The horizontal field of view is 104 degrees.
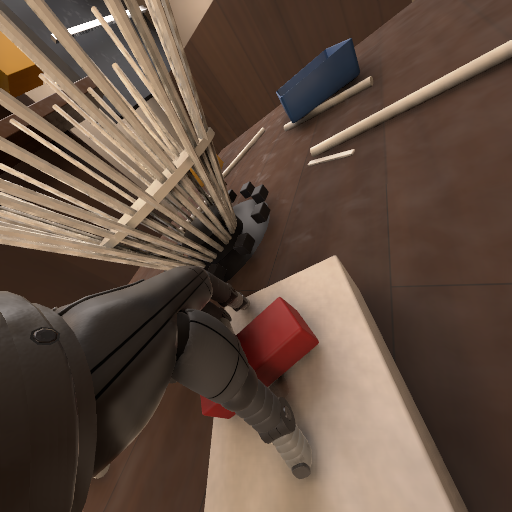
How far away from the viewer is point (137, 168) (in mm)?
1832

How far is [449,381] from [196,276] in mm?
164

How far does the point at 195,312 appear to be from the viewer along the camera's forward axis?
7.7 cm

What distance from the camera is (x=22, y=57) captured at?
2.736 feet

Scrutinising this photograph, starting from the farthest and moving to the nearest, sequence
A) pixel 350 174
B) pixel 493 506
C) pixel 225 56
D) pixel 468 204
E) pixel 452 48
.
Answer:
pixel 225 56
pixel 452 48
pixel 350 174
pixel 468 204
pixel 493 506

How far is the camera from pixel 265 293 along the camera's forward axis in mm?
178

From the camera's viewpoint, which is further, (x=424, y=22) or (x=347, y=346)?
(x=424, y=22)

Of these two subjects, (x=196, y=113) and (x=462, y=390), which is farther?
(x=196, y=113)

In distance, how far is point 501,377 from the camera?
11.1 cm

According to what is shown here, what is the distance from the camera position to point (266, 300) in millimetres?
172

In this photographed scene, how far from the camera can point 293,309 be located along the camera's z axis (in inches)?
5.32

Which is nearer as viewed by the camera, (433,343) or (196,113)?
(433,343)

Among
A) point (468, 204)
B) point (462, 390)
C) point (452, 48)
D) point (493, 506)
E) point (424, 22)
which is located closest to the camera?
point (493, 506)

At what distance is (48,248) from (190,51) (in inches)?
71.60

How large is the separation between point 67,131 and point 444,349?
1676 millimetres

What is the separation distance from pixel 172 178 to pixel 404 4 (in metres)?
1.604

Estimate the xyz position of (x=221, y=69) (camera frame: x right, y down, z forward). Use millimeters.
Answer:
(-247, -1334, 1418)

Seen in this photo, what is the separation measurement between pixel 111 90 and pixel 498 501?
0.356m

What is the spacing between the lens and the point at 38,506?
0.027m

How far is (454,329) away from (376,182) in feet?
0.619

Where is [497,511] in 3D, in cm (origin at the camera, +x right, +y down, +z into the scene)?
(11.0, 11.6, 9.0)

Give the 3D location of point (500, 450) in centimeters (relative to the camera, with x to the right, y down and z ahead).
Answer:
(12.1, 9.7, 9.8)

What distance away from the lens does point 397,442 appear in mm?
82
